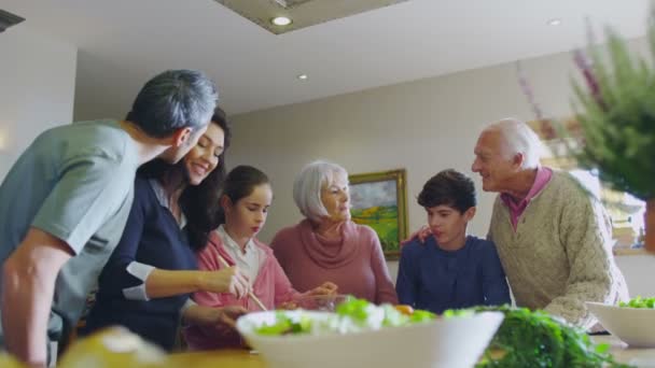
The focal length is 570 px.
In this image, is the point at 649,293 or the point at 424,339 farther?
the point at 649,293

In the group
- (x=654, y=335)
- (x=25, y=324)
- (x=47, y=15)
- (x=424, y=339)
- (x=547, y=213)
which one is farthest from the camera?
(x=47, y=15)

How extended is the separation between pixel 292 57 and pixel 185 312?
2.81 metres

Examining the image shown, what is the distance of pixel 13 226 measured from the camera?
1038mm

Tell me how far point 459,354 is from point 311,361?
0.14 m

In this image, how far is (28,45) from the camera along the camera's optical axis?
3.51 m

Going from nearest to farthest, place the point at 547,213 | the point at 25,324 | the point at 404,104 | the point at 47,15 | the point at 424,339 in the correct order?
the point at 424,339 → the point at 25,324 → the point at 547,213 → the point at 47,15 → the point at 404,104

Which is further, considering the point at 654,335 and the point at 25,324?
the point at 654,335

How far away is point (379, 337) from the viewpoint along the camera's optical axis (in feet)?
1.63

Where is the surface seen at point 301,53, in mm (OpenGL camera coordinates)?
(-180, 893, -3895)

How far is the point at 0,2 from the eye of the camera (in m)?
3.14

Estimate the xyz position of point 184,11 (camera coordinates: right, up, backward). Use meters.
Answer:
(-0.81, 0.98, -3.23)

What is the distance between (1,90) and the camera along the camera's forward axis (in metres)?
3.33

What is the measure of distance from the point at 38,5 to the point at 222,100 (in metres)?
1.87

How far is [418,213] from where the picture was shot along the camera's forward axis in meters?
4.33

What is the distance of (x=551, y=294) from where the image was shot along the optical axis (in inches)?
67.2

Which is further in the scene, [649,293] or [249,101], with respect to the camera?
[249,101]

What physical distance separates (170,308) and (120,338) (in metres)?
1.06

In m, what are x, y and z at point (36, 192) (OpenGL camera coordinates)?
(-0.52, -0.01, -1.02)

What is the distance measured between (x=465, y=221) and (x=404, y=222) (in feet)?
8.00

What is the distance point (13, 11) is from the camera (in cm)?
327

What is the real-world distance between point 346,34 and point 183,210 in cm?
224

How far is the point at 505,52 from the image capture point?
3.91m
